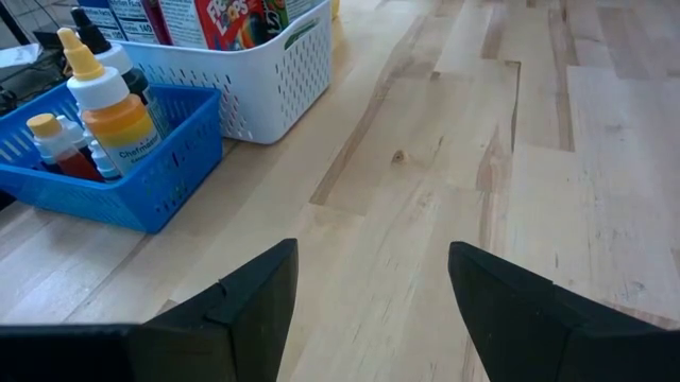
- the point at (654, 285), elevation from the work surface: 0.0 inches
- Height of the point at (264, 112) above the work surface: 1.4 inches
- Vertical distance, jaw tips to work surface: 3.3 inches
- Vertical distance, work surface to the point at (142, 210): 1.0 inches
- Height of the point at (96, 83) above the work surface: 3.7 inches
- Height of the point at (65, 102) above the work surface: 1.8 inches
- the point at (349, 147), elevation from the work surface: 0.0 inches
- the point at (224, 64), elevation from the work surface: 3.0 inches
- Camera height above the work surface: 6.9 inches
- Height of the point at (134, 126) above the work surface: 2.6 inches
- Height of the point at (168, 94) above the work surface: 2.1 inches
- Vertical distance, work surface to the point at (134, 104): 3.0 inches
